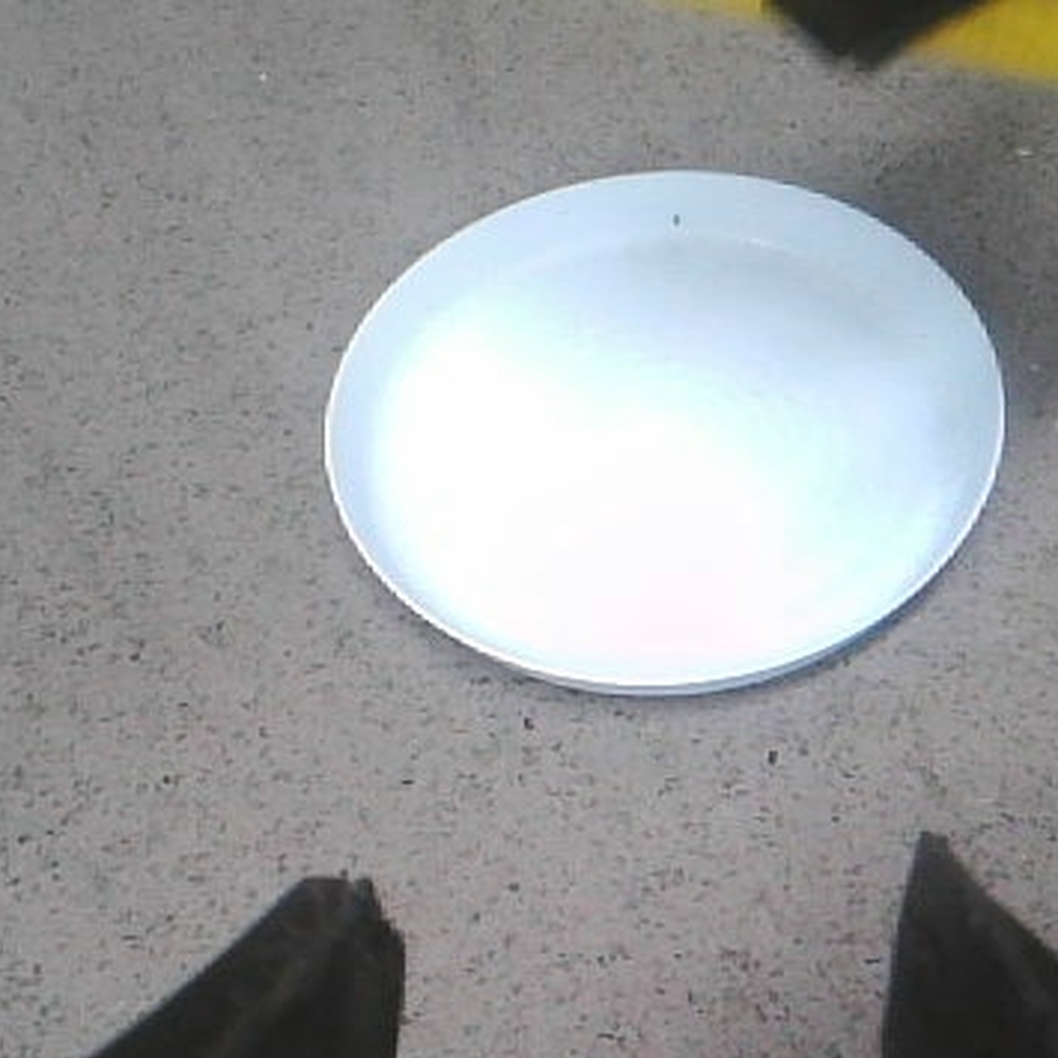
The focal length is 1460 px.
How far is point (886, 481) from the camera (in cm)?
39.5
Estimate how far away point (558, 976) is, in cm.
32.9
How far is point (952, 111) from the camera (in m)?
0.486
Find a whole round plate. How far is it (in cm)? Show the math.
Location: (663, 430)
Edges: (326, 433), (999, 433)
Apparent size = 999 - 326 = 673 px
Real size ≈ 18.1 cm
Distance from the camera = focal length × real size / apparent size = 1460 × 18.1 / 673 = 39.3 cm
